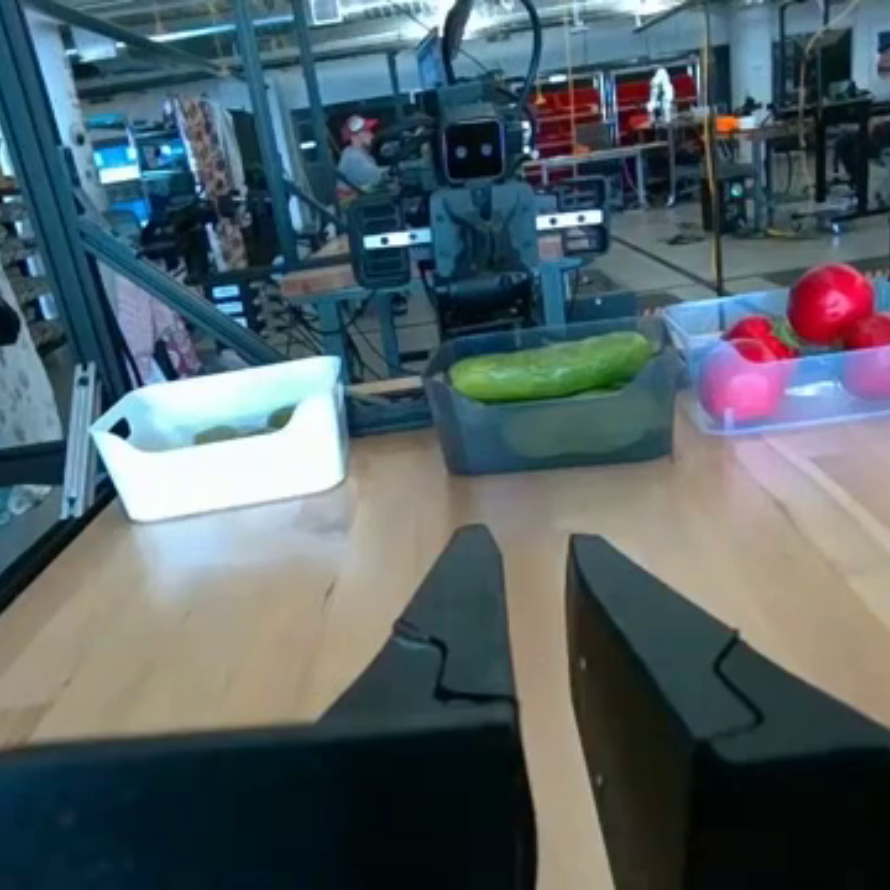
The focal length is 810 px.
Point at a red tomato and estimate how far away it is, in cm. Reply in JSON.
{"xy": [829, 297], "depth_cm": 66.8}
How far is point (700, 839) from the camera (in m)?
0.063
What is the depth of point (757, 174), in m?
4.211
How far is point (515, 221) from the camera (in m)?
0.565
